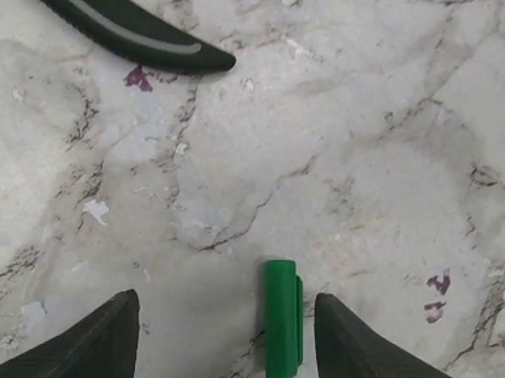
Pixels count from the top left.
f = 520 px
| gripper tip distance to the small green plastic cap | 35 millimeters |
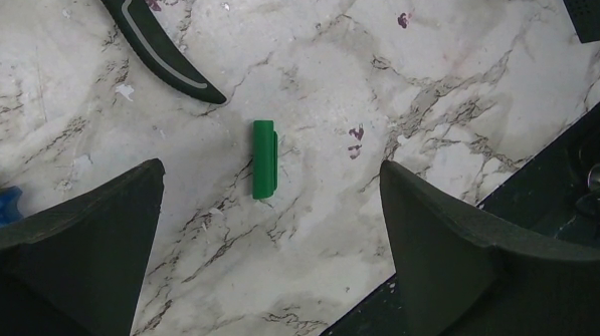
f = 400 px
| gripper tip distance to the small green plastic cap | 61 millimeters |
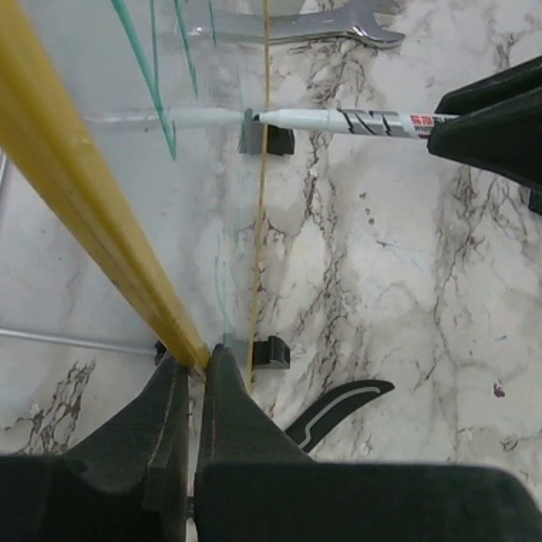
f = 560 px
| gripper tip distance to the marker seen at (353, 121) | 130 millimeters |
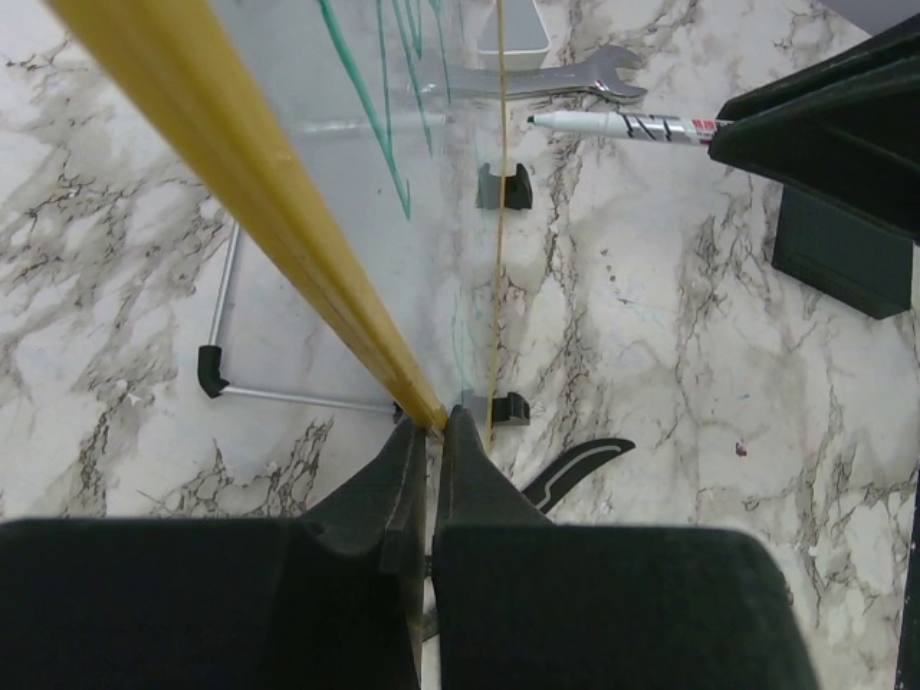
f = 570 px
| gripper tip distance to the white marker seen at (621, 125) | 147 millimeters |
